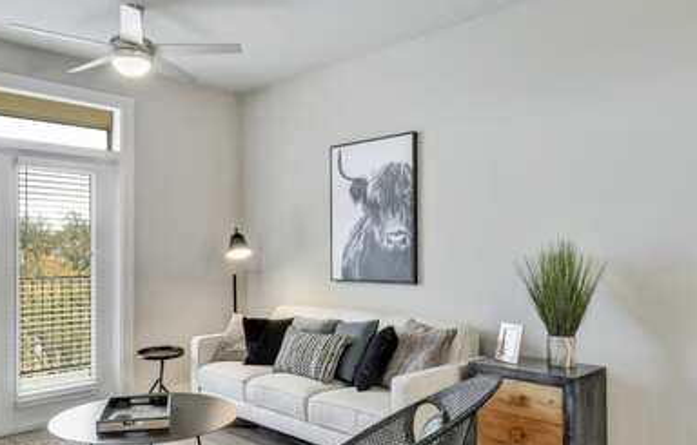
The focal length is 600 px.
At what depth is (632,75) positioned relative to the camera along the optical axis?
315cm

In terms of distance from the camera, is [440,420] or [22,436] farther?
[22,436]

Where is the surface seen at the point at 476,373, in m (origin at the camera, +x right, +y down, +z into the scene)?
(0.68, 0.81, 3.21)

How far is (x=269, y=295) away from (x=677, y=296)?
3081 mm

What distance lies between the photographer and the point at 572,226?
3.32m

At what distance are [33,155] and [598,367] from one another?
12.3ft

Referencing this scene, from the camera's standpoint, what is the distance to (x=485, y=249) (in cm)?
367

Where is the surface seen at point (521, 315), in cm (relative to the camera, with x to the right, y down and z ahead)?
(99, 54, 349)

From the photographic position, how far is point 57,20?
3.58m

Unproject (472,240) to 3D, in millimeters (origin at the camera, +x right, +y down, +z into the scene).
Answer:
(756, 116, 3737)

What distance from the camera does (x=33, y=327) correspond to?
3.97 m

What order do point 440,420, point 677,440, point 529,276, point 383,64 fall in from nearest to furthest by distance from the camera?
point 440,420 → point 677,440 → point 529,276 → point 383,64

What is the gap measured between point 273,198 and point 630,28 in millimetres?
2903

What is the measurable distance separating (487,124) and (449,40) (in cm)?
63

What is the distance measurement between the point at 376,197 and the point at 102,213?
6.73ft

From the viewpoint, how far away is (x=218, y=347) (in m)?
4.27

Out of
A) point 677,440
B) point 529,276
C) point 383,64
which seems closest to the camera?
point 677,440

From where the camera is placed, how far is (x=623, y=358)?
3111 mm

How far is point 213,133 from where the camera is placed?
16.9ft

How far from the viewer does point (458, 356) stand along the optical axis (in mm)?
3445

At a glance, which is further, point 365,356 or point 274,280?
point 274,280

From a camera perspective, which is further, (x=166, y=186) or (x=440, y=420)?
(x=166, y=186)

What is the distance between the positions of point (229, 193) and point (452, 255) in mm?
2288
